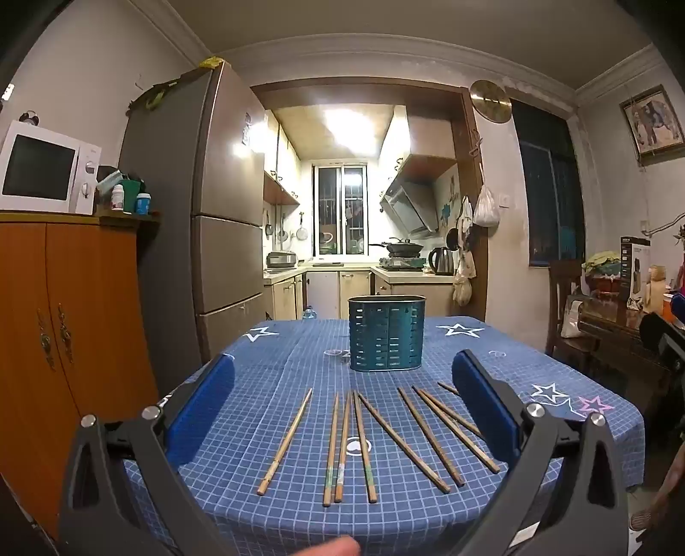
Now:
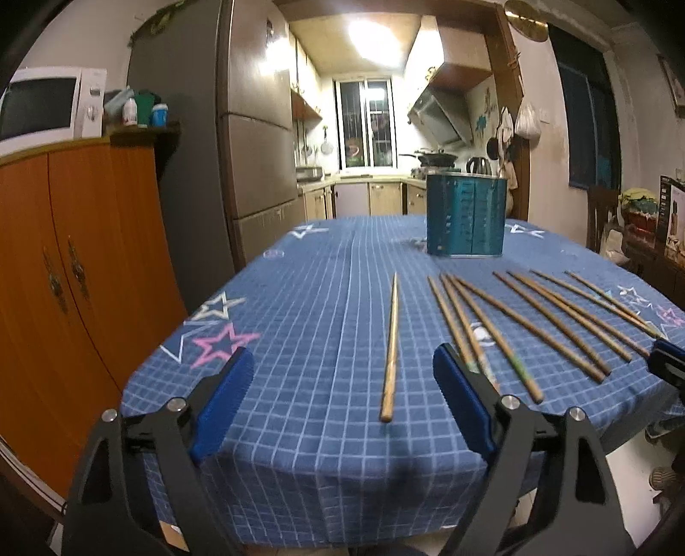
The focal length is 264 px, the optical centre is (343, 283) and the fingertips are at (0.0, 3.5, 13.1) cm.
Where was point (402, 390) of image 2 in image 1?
[277, 479]
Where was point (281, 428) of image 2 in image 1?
[201, 487]
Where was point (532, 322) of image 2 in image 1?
[406, 438]
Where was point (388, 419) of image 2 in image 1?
[262, 493]
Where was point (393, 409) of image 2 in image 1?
[267, 489]
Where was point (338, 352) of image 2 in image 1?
[246, 448]
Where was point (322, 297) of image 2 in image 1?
[249, 405]
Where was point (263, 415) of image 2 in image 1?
[192, 479]
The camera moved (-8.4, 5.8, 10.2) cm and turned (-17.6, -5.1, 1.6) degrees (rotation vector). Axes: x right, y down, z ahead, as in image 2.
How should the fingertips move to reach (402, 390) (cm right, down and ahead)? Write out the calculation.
In image 1: (277, 479)
Lens distortion: too large to triangulate
Depth ≈ 16.9 cm
Right of the camera ≈ 4.1 cm
Down from the camera ≈ 7.4 cm
Offset = (right, down, depth) − fingertips = (4.1, 7.4, 16.9) − (0.0, 3.5, 13.1) = (4.1, 3.9, 3.8) cm
Is that point where the fingertips would close? no
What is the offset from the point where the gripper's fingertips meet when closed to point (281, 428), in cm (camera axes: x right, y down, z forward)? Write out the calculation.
In image 1: (201, 487)
Lens distortion: too large to triangulate
Depth ≈ 14.4 cm
Right of the camera ≈ -3.9 cm
Down from the camera ≈ 9.1 cm
Offset = (right, down, depth) − fingertips = (-3.9, 9.1, 14.4) − (0.0, 3.5, 13.1) = (-3.9, 5.6, 1.3) cm
Is that point where the fingertips would close? no
